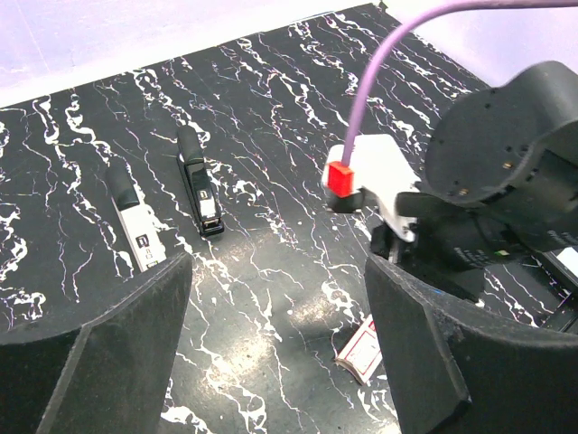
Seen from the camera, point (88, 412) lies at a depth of 7 centimeters.
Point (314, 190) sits 52 centimeters from the camera.
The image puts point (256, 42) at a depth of 71 centimeters.
